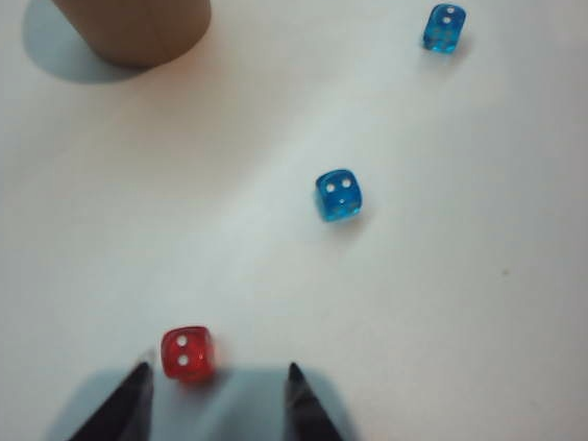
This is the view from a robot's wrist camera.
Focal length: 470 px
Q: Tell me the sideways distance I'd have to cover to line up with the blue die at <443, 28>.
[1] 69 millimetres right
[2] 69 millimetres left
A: 1
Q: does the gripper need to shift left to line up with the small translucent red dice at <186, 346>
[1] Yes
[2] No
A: 1
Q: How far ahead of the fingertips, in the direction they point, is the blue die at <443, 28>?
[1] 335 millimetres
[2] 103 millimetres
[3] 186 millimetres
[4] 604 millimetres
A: 2
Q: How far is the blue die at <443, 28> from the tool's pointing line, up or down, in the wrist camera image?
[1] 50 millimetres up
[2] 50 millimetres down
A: 1
